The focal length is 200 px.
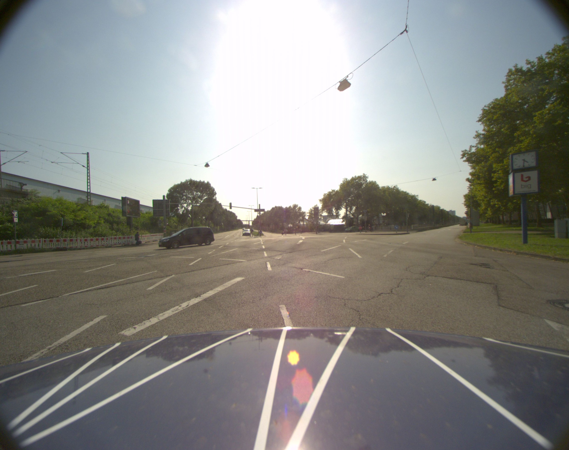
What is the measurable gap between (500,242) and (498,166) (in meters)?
9.30

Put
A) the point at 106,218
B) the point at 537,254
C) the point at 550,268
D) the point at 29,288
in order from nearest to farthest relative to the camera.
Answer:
1. the point at 29,288
2. the point at 550,268
3. the point at 537,254
4. the point at 106,218

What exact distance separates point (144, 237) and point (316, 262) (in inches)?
1016

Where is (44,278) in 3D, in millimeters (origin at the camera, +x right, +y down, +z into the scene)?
(-8333, 1784, 6902)

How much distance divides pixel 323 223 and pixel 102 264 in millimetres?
70625

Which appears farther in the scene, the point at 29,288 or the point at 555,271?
the point at 555,271

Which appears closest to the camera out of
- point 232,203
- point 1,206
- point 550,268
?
point 550,268

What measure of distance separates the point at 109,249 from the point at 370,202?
5544cm

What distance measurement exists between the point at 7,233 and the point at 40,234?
1.85 m

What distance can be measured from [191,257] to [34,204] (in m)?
23.6

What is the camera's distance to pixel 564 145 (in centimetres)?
1677

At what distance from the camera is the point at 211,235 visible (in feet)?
58.7

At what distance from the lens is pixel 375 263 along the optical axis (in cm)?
808

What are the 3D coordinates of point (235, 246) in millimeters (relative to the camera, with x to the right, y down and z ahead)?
(-3861, 1469, 15414)

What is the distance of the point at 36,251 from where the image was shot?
55.3 feet

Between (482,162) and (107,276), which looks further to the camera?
(482,162)

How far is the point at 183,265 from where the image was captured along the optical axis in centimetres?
851

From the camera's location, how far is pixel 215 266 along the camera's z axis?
8.02m

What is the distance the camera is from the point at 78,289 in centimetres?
561

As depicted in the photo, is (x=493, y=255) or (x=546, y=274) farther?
(x=493, y=255)

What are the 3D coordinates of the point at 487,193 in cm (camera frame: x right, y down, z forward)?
(2066, -342, 2043)

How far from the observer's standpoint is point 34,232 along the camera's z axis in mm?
18547

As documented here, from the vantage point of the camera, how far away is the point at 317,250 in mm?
11851
